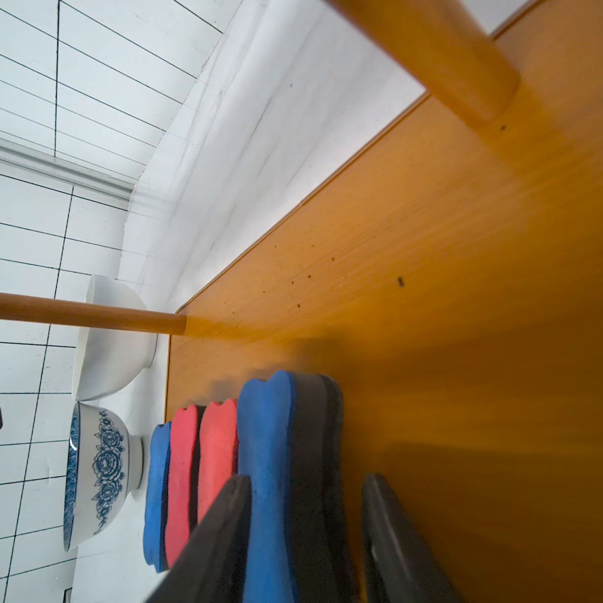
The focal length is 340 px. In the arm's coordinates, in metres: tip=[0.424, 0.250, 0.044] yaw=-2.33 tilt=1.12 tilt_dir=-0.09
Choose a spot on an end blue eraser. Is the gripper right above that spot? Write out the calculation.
End blue eraser: at (269, 444)
Spot straight below the gripper: (308, 494)
Gap right in the image ≈ -0.014 m
Gap up in the image ≈ 0.012 m
Image right, in the arm's axes = (cos(yaw), sin(yaw)) = (cos(-2.33), sin(-2.33)) = (-0.688, -0.725)
Image up, in the arm's axes = (-sin(yaw), cos(yaw)) = (0.725, -0.688)
Move = gap right × image right + gap up × image up = -0.014 × (-0.688, -0.725) + 0.012 × (0.725, -0.688) = (0.018, 0.002) m
Target = tip + move = (0.424, 0.250) + (0.018, 0.002) = (0.442, 0.252) m
Length of the move = √(0.018² + 0.002²) = 0.018 m
Lined up (within 0.02 m)? 0.018 < 0.02, so yes
